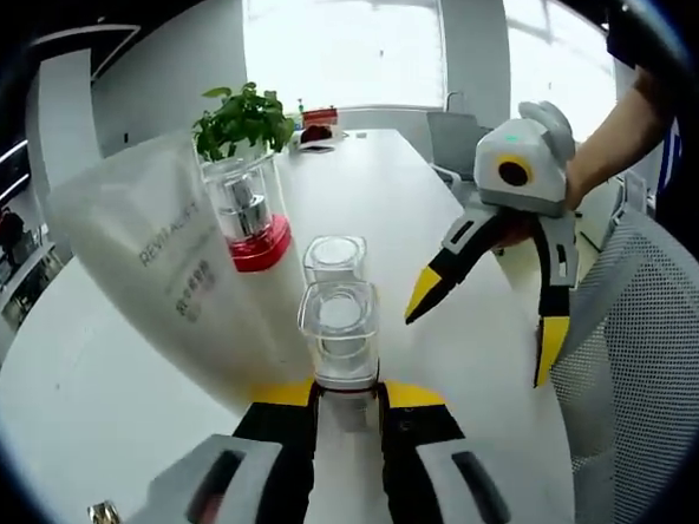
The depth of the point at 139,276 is 45 mm.
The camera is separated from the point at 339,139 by 1178 mm.
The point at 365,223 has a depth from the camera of 394 mm.
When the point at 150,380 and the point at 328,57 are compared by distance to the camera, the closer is the point at 150,380.
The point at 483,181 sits 168 mm from the camera.
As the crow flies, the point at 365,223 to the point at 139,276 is 364 mm.
